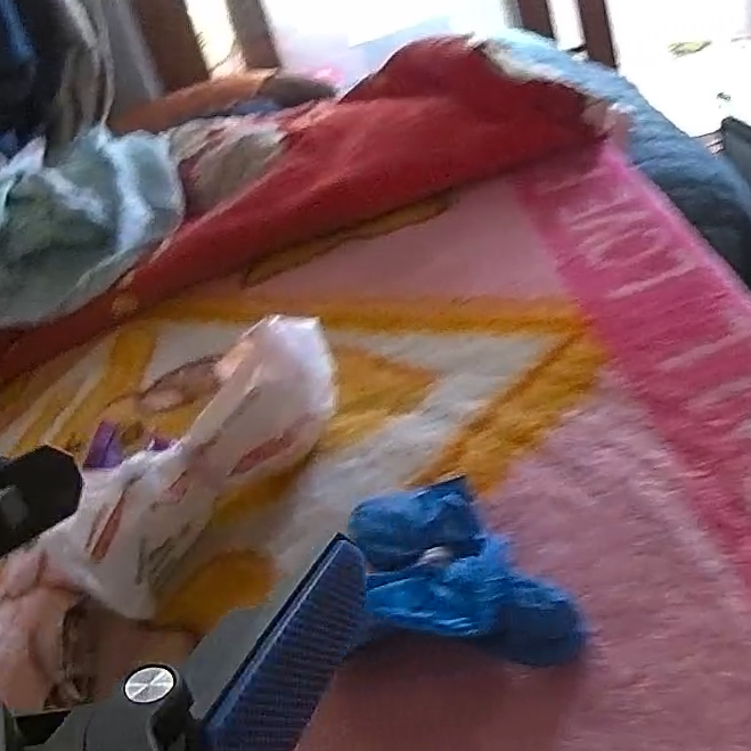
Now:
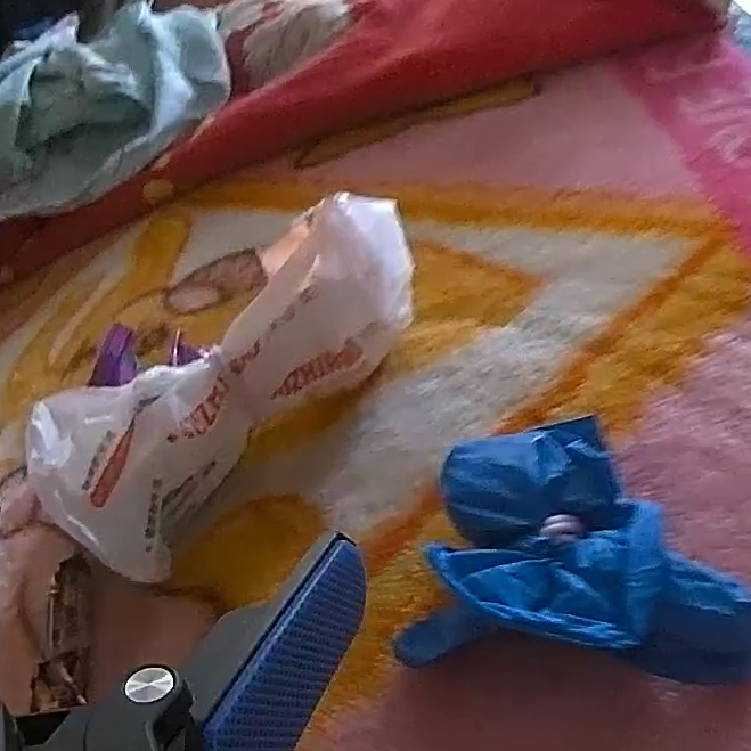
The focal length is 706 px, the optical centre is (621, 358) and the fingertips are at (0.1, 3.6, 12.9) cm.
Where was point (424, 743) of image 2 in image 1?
[344, 719]
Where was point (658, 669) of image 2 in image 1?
[509, 655]
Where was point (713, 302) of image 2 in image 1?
[569, 384]
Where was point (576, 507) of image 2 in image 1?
[446, 541]
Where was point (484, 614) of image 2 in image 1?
[380, 618]
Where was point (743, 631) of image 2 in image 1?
[562, 623]
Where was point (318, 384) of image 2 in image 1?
[265, 464]
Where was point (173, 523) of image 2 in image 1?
[158, 574]
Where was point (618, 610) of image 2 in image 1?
[470, 609]
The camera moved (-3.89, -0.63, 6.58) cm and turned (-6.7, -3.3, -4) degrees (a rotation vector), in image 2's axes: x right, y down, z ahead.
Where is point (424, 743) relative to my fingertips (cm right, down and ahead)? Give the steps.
In image 1: (344, 719)
Lens distortion: too large to triangulate
Depth by eye ≈ 15.5 cm
Right of the camera ≈ -5.0 cm
Down from the camera ≈ 9.8 cm
Offset = (right, down, depth) - fingertips = (-5.0, 9.8, 15.5) - (0.1, 3.6, 12.9) = (-5.1, 6.2, 2.6) cm
Between the fingers? no
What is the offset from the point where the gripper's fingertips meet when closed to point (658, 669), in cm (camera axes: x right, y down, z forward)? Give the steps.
In image 1: (509, 655)
Lens distortion: too large to triangulate
Depth by eye ≈ 15.9 cm
Right of the camera ≈ 0.9 cm
Down from the camera ≈ 7.5 cm
Offset = (right, down, depth) - fingertips = (0.9, 7.5, 15.9) - (0.1, 3.6, 12.9) = (0.8, 3.9, 3.0) cm
Between the fingers? no
